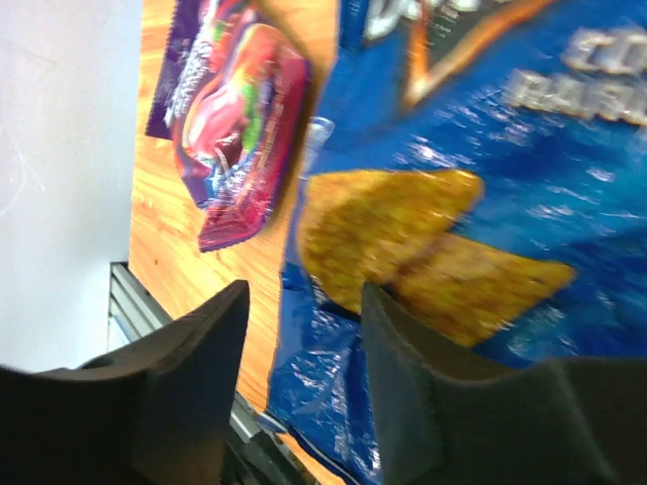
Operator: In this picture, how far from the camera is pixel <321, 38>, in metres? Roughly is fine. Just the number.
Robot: 0.20
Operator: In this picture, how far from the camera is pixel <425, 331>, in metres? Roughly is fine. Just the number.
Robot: 0.10
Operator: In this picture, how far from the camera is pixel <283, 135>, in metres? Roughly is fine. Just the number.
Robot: 0.20
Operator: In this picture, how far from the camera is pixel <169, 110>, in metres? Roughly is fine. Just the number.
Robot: 0.29
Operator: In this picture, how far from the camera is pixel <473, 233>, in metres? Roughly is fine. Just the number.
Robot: 0.11
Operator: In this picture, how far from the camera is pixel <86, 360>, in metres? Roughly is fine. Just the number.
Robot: 0.54
